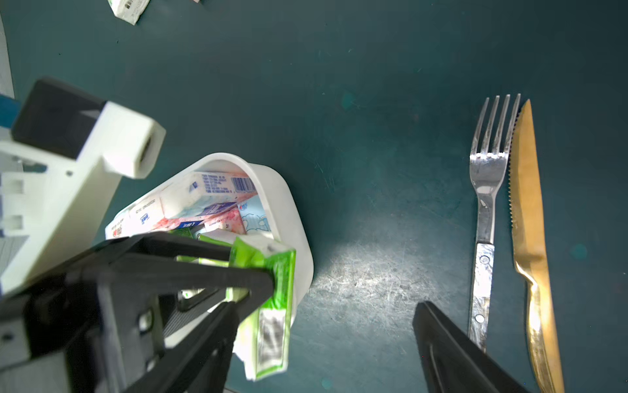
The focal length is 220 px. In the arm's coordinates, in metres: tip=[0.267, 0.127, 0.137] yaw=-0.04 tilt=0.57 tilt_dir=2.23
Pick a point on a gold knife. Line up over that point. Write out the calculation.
Gold knife: at (526, 201)
Where the gripper would land: (372, 244)
Offset right in the picture: about 0.116 m
Offset up in the picture: about 0.044 m
Picture right, in the arm's axes = (cos(yaw), sin(yaw)) = (cos(-0.04), sin(-0.04)) = (0.999, -0.040)
Picture up, in the arm's axes = (-sin(yaw), cos(yaw)) = (0.040, 0.999)
Move = offset right * picture right + offset up * picture up = 0.116 * (0.999, -0.040) + 0.044 * (0.040, 0.999) = (0.118, 0.039) m
Target = tip + move = (0.267, 0.127) + (0.118, 0.039) = (0.385, 0.166) m
Distance to move = sqrt(0.118^2 + 0.039^2) = 0.124 m
Lined up to begin with (within 0.02 m)? 0.124 >= 0.02, so no
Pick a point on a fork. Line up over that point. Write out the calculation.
Fork: at (487, 162)
Where the gripper would land: (372, 244)
Offset right in the picture: about 0.090 m
Offset up in the picture: about 0.072 m
Picture right, in the arm's axes = (cos(yaw), sin(yaw)) = (cos(-0.04), sin(-0.04)) = (0.999, -0.040)
Picture up, in the arm's axes = (-sin(yaw), cos(yaw)) = (0.040, 0.999)
Move = offset right * picture right + offset up * picture up = 0.090 * (0.999, -0.040) + 0.072 * (0.040, 0.999) = (0.093, 0.068) m
Target = tip + move = (0.267, 0.127) + (0.093, 0.068) = (0.360, 0.195) m
Distance to move = sqrt(0.093^2 + 0.068^2) = 0.115 m
Lined up to begin with (within 0.02 m)? 0.115 >= 0.02, so no
